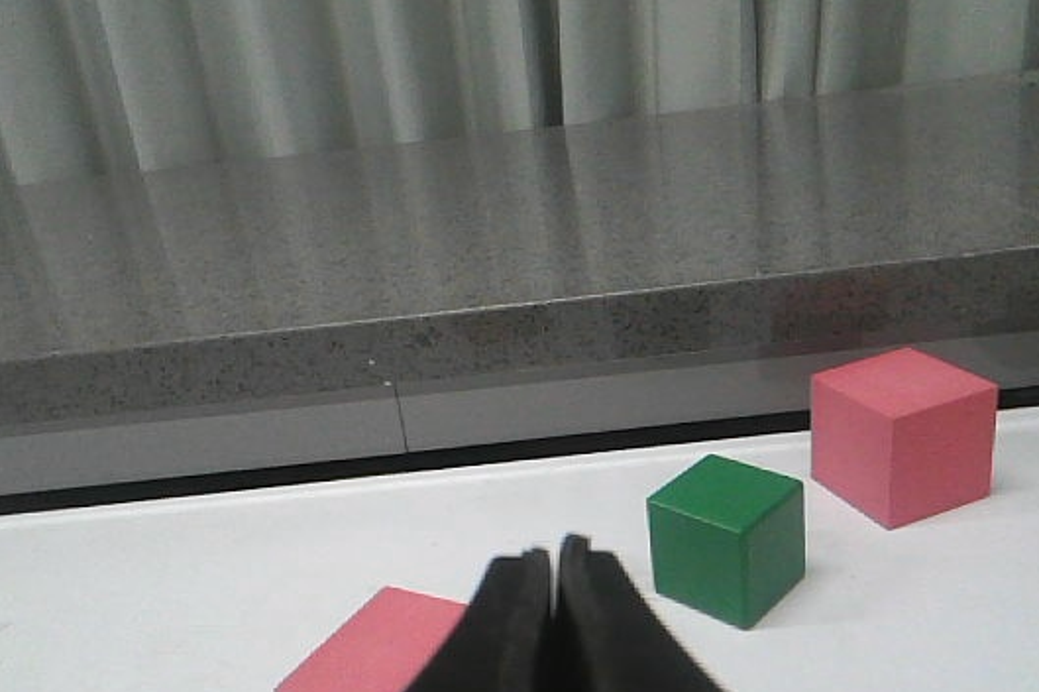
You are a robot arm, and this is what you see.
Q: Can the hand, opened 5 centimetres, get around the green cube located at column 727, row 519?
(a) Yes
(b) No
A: b
